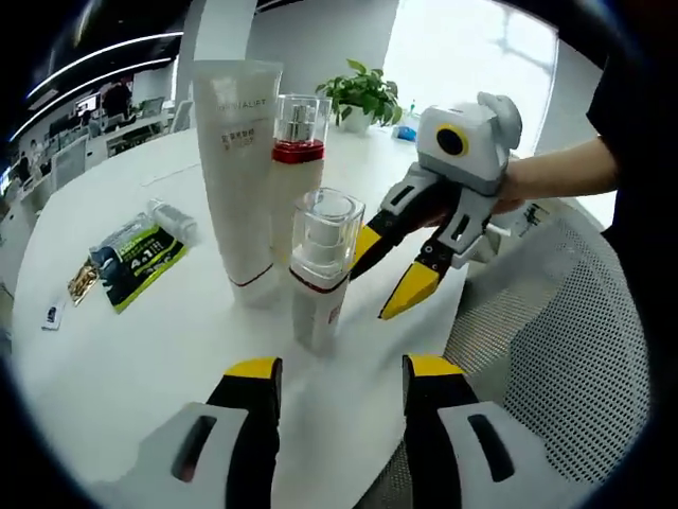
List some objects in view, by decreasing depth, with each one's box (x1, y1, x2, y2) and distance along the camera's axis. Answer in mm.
gray mesh chair: [170, 101, 193, 133]; 1219 mm
green potted plant: [316, 59, 403, 134]; 768 mm
clear plastic bottle: [147, 198, 197, 246]; 211 mm
clear cap pump bottle: [289, 188, 364, 355]; 100 mm
white squeeze tube: [193, 60, 282, 306]; 86 mm

